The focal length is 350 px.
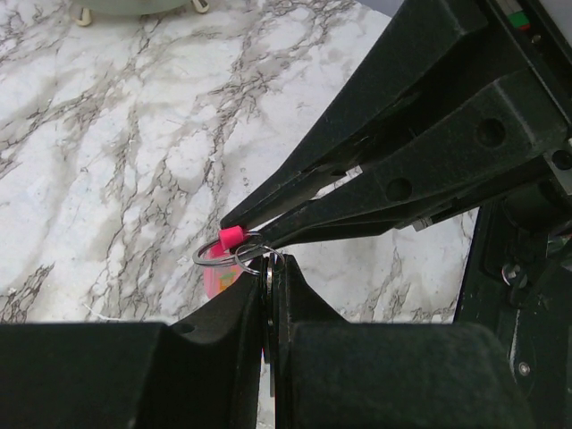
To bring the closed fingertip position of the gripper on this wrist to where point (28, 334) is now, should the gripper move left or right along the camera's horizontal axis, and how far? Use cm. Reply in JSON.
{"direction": "left", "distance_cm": 1.7}

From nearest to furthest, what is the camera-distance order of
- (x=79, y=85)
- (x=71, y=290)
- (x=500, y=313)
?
(x=71, y=290)
(x=500, y=313)
(x=79, y=85)

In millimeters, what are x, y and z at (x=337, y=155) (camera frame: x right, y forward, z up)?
(18, 128, 23)

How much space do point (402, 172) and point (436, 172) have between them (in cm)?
1.1

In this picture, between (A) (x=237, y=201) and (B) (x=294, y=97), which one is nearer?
(A) (x=237, y=201)

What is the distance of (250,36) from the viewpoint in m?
0.485

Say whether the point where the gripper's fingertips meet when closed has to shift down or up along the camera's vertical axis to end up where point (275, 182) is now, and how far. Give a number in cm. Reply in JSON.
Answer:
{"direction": "up", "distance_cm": 3.3}

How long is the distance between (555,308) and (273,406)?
44.1 cm

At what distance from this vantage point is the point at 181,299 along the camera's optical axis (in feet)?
1.075

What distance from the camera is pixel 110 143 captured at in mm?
382

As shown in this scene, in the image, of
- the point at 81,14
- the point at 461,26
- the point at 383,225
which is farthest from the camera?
the point at 81,14

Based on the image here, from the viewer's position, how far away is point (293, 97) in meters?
0.452

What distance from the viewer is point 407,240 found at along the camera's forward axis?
0.393m

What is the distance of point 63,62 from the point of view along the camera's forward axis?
1.366ft

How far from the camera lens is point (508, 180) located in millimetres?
125

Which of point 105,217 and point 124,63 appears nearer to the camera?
point 105,217

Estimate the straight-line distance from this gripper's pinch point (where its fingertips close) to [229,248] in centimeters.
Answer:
2.0

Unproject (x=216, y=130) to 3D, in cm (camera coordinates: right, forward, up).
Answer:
(-8.5, 41.1, 10.4)

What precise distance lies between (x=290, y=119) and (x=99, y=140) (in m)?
0.219

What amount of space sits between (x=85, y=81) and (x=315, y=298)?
0.442 meters

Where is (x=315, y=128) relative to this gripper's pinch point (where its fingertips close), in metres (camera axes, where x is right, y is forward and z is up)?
(0.017, -0.021, 0.052)

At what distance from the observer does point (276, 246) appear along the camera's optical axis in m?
0.151

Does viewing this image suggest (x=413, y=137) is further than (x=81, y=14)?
No

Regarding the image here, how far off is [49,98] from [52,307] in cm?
23.9

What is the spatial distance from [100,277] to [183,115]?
8.03 inches

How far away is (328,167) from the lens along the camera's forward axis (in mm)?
134

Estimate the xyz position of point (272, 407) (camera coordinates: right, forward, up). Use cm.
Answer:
(-0.3, 6.6, -3.6)
